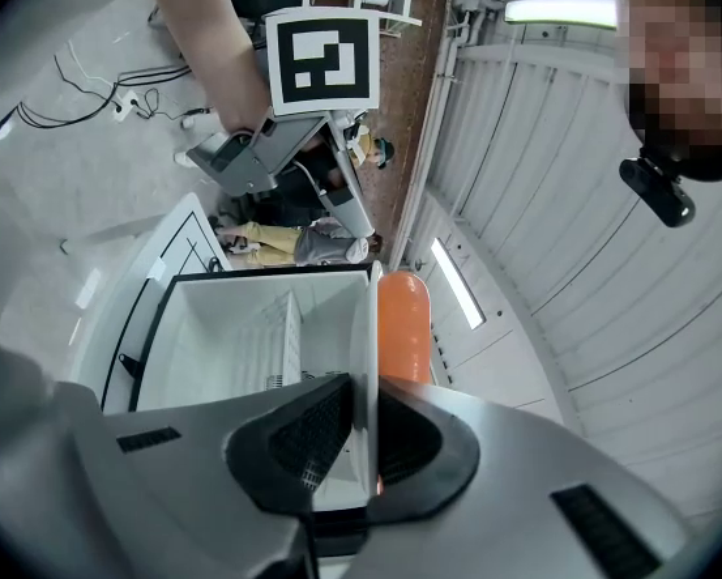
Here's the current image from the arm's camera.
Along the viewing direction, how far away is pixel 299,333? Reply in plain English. 0.47 m.
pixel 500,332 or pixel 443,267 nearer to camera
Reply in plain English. Closer: pixel 500,332
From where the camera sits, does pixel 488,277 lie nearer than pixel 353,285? no
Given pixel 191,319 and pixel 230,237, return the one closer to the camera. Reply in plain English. Pixel 191,319.
